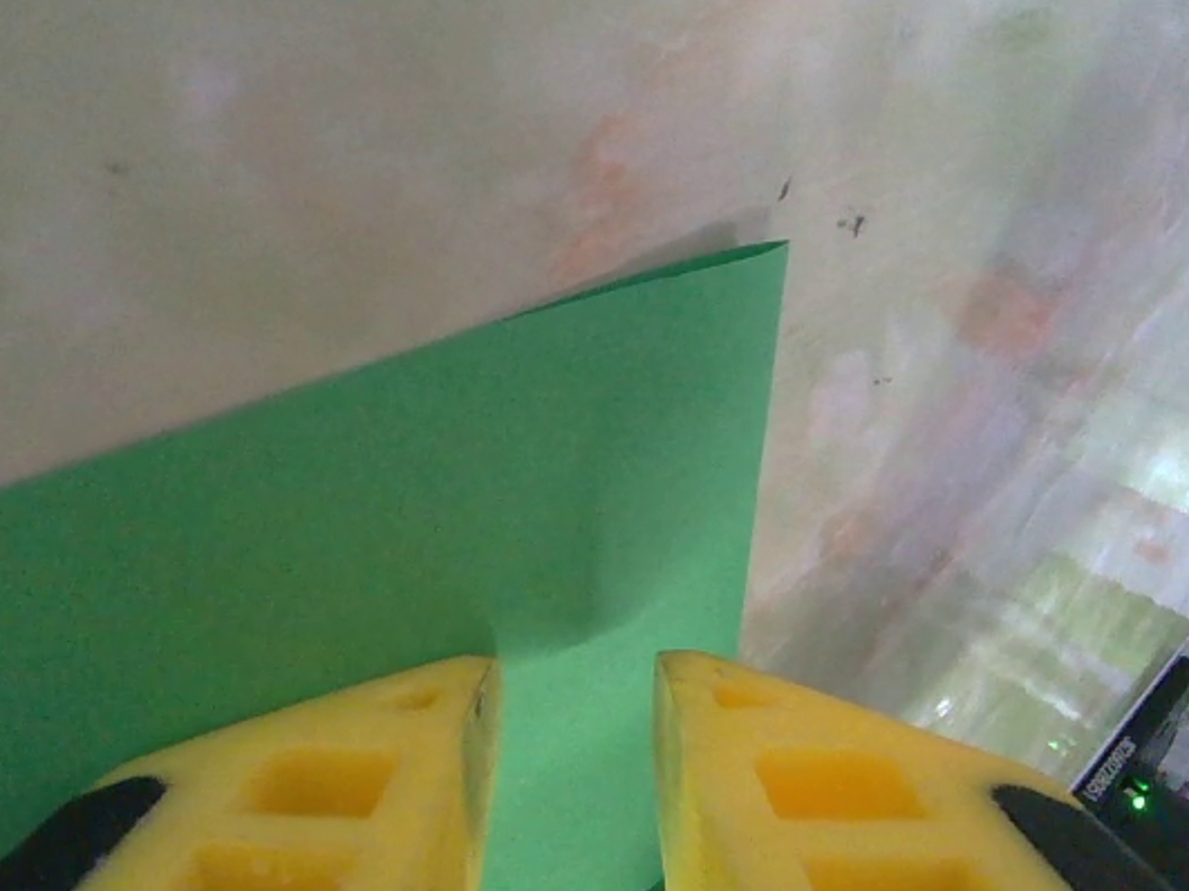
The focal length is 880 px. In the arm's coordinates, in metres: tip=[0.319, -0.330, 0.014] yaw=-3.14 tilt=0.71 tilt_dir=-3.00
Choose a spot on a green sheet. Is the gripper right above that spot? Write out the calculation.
Green sheet: pixel (527, 486)
Where the gripper would land: (557, 626)
Offset right in the picture ≈ -0.004 m
Offset up in the picture ≈ 0.020 m
Picture right, in the arm's axes = (cos(yaw), sin(yaw)) = (cos(-3.14), sin(-3.14)) = (-1.000, -0.002)
Picture up, in the arm's axes = (-sin(yaw), cos(yaw)) = (0.002, -1.000)
Move = offset right · picture right + offset up · picture up = -0.004 · (-1.000, -0.002) + 0.020 · (0.002, -1.000) = (0.004, -0.020) m
New position = tip + move = (0.319, -0.330) + (0.004, -0.020) = (0.323, -0.350) m
Length of the move = √(0.004² + (-0.020)²) = 0.02040 m
Lined up (within 0.02 m)? 0.02040 ≥ 0.02, so no
